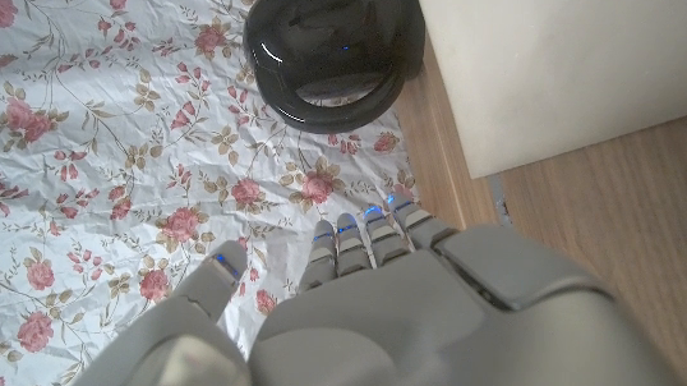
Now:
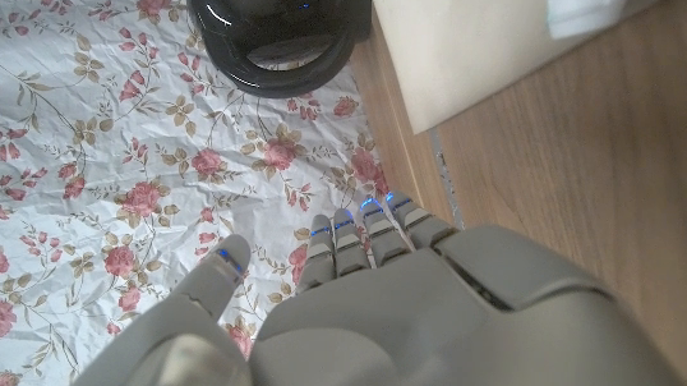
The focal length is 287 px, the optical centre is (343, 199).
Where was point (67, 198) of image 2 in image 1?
[113, 219]
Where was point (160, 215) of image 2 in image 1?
[196, 241]
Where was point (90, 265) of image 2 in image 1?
[125, 286]
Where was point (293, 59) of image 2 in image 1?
[337, 95]
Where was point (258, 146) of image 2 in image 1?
[297, 178]
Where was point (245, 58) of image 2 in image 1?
[294, 93]
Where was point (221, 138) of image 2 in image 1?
[261, 169]
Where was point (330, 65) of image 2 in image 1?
[378, 103]
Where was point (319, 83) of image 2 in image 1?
[366, 121]
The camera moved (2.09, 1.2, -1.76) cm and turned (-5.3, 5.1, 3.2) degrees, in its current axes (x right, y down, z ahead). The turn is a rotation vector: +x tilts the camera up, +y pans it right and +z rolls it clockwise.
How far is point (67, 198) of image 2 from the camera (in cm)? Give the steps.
Same point in image 1: (113, 219)
Lens distortion: small
With the camera's turn undone = (113, 219) rotated by (5.3, -5.1, -3.2) degrees = (70, 207)
Disparity in y = 207 - 198 = 9 px, too small to triangulate
Depth ≈ 47.0 cm
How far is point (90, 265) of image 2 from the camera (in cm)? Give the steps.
Same point in image 1: (125, 286)
Lens distortion: small, but non-square pixels can throw off triangulation
Depth ≈ 47.6 cm
